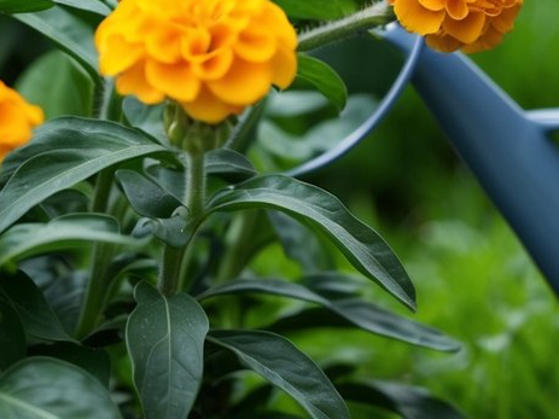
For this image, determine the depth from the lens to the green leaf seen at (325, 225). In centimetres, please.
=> 84.0 centimetres
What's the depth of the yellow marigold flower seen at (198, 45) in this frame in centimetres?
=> 76.9 centimetres
